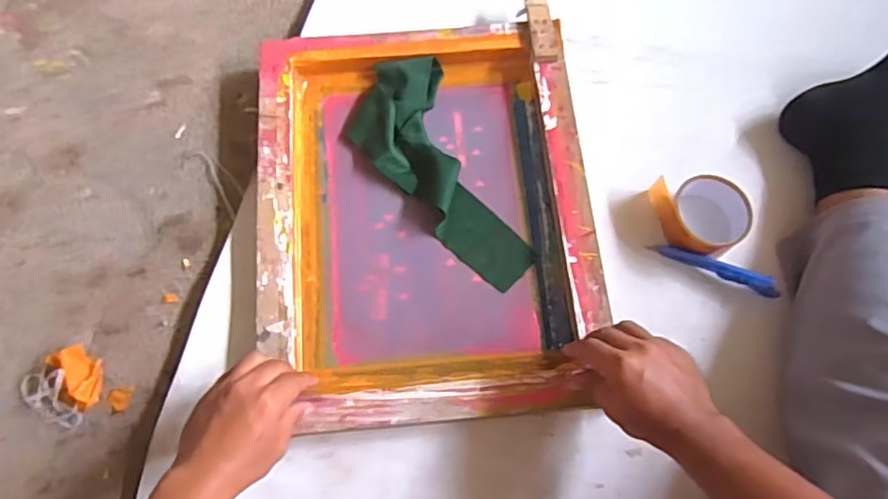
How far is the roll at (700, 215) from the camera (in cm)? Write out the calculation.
Edges: (655, 213), (753, 213)
Physical span ≈ 10.9 cm
Apparent span = 753 − 655 = 98 px
Focal length ≈ 610 px
Distance from the camera = focal length × physical span / apparent span = 610 × 10.9 / 98 = 67.8 cm
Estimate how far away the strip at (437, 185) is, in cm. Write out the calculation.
Edges: (385, 61), (500, 292)
Physical span ≈ 29.9 cm
Apparent span = √((500 − 385)² + (292 − 61)²) = 258 px
Distance from the camera = focal length × physical span / apparent span = 610 × 29.9 / 258 = 70.7 cm
